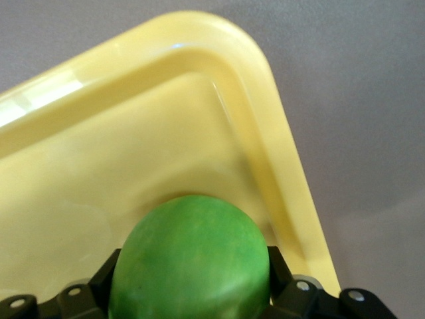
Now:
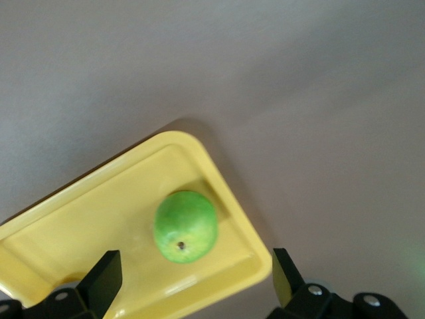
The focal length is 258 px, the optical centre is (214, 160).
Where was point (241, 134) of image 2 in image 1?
[340, 75]
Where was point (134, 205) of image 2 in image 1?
[91, 205]
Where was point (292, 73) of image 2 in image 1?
out of view
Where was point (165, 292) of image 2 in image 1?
out of view
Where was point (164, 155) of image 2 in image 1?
[166, 100]
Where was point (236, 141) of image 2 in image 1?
[327, 90]
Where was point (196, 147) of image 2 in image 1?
[251, 71]
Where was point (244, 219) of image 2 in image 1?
[323, 263]
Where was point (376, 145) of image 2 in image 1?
out of view
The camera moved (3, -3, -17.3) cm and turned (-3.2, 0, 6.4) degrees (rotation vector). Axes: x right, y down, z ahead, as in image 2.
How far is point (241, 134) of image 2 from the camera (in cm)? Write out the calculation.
Same point in image 1: (340, 75)
Lens distortion: small
Corrected for the turn = (340, 75) rotated by (3.2, 0, -6.4) degrees = (331, 45)
Shift in x = 331 − 241 = 90 px
Pixels from centre = 331 − 214 = 117 px
Depth = (focal length × move right − pixels from centre × move ahead) ÷ shift = (258 × 3 − 117 × (-17.3)) ÷ 90 = (774 − (-2024.1)) ÷ 90 = 2798.1 ÷ 90 = 31.1 cm
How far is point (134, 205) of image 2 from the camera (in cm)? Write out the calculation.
Same point in image 1: (91, 205)
Lens distortion: small
Corrected for the turn = (91, 205) rotated by (3.2, 0, -6.4) degrees = (97, 204)
Shift in x = 97 − 134 = -37 px
Pixels from centre = 97 − 214 = -117 px
Depth = (focal length × move right − pixels from centre × move ahead) ÷ shift = (258 × 3 − (-117) × (-17.3)) ÷ (-37) = (774 − 2024.1) ÷ (-37) = -1250.1 ÷ (-37) = 33.8 cm
